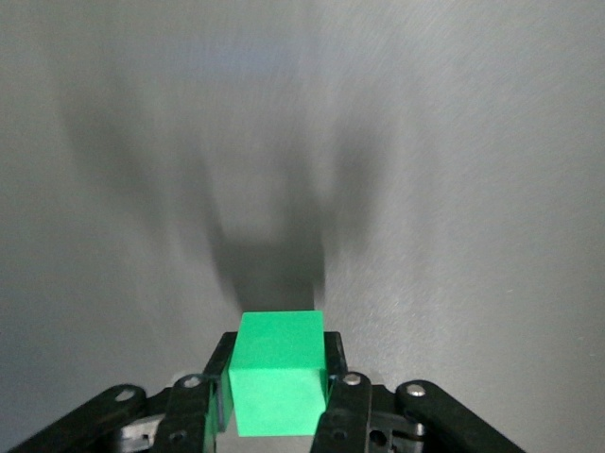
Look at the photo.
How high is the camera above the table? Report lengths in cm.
15.8
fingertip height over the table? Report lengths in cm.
2.2
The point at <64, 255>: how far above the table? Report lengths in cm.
0.0
